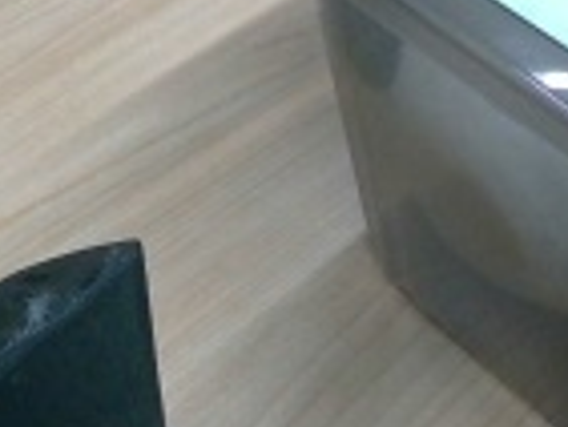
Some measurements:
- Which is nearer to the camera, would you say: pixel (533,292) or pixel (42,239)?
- Pixel (533,292), I think.
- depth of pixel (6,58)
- Roughly 31.9 cm.
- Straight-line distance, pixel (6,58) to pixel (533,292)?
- They're about 20.8 cm apart.
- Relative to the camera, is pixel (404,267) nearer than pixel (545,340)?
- Nope
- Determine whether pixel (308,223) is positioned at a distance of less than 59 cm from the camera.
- Yep
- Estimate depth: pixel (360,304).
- Around 24.7 cm.
